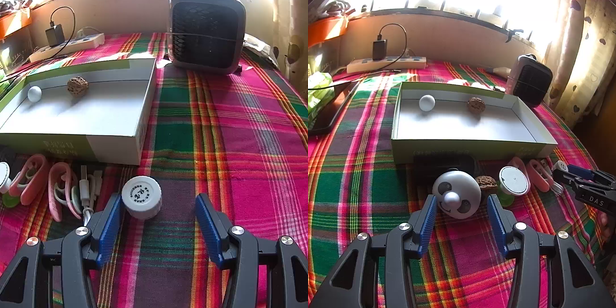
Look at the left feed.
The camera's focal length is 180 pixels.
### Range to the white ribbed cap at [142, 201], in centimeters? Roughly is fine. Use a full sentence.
Along the camera's viewing axis, the white ribbed cap at [142, 201] is 11 cm out.

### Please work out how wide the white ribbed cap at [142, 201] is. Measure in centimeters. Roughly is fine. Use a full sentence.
The white ribbed cap at [142, 201] is roughly 3 cm across.

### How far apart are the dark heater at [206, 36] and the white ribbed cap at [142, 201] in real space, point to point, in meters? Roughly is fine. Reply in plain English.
Straight-line distance, the dark heater at [206, 36] to the white ribbed cap at [142, 201]: 0.23 m.

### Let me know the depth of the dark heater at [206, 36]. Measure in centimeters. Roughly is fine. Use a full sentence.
The range from the camera to the dark heater at [206, 36] is 20 cm.

